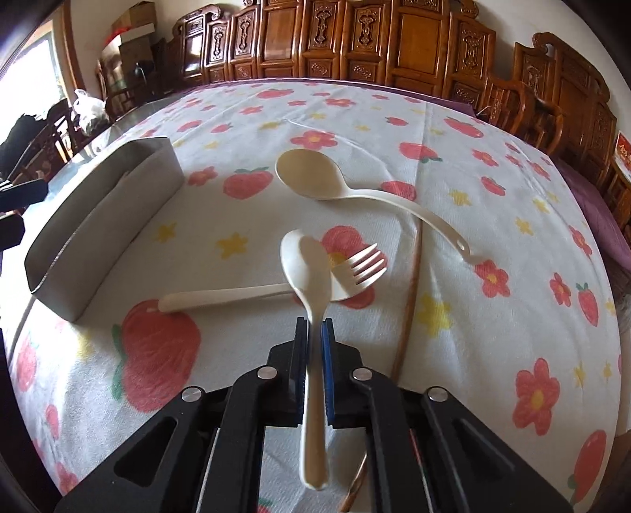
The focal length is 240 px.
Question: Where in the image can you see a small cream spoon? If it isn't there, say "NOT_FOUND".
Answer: (310, 276)

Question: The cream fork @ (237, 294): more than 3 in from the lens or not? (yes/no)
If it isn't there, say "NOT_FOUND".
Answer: yes

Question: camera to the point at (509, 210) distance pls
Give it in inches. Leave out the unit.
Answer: 7.5

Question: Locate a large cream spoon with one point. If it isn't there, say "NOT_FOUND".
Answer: (316, 174)

